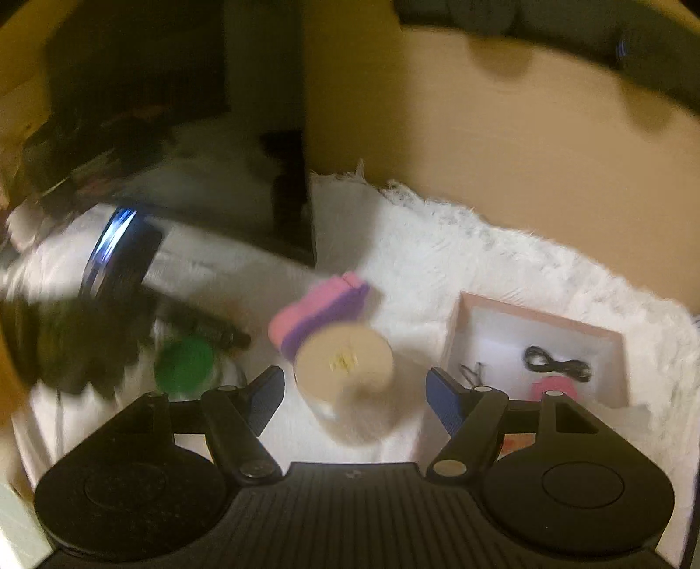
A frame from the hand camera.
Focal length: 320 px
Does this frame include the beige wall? Yep.
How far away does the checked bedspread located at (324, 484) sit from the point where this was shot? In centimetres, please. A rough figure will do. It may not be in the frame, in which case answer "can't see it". can't see it
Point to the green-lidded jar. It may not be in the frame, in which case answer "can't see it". (186, 363)
